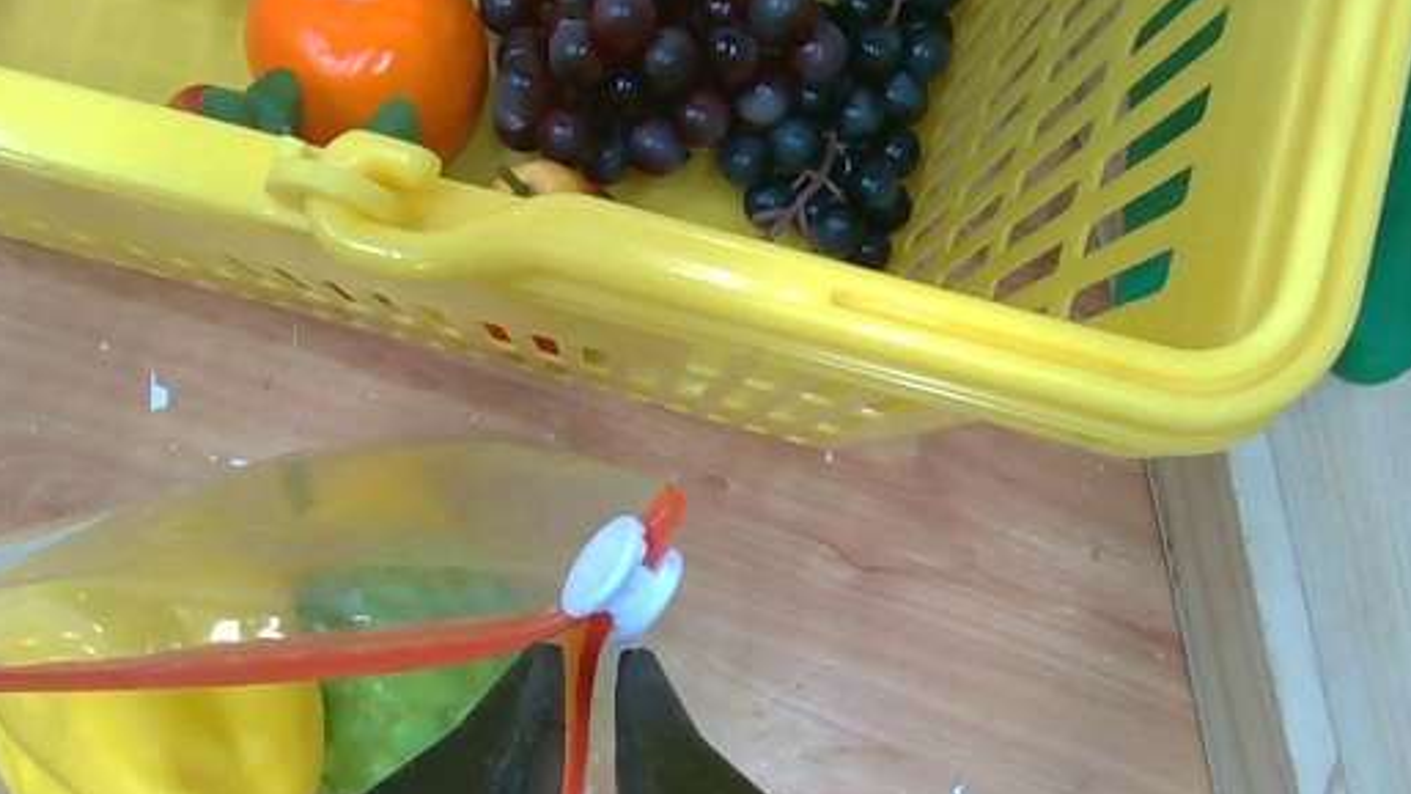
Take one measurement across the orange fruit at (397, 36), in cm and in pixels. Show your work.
Actual size ~ 7.9 cm
Edge pixels: (248, 23), (484, 44)
Size in the image = sqrt((484 - 248)**2 + (44 - 23)**2) = 237 px
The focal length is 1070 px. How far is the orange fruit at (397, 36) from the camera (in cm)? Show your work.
Depth = focal length * actual size / size in the image = 1070 * 7.9 / 237 = 35.7 cm
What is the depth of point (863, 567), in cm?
39.3
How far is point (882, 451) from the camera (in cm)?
39.6
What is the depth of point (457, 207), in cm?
16.2
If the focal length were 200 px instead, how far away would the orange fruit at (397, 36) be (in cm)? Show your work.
Depth = focal length * actual size / size in the image = 200 * 7.9 / 237 = 6.7 cm
